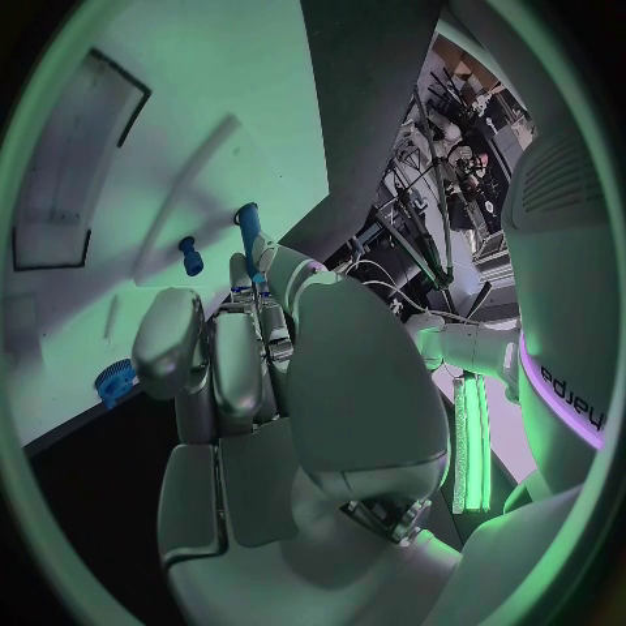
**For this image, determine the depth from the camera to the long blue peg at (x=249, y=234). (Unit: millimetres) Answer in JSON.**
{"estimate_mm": 116}

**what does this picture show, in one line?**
A fisheye wrist view of a grey robot hand over a green-lit table, with a cluttered lab area in the background.

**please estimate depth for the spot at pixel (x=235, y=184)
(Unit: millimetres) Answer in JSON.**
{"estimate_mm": 98}

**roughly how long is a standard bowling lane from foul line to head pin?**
About 18 metres (60 feet)

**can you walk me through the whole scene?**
A grey robot hand fills the middle of a round fisheye view, with a pale table under greenish light on the left. A few blue parts are on or near the table, one of them by the fingers. On the right there's a robot body with a glowing purple strip, and a cluttered workspace behind it.

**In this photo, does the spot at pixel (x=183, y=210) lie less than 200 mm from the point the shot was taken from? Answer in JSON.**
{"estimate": true}

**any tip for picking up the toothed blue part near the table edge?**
Grip it gently by its rim and lift it straight up so it doesn't get knocked off the edge.

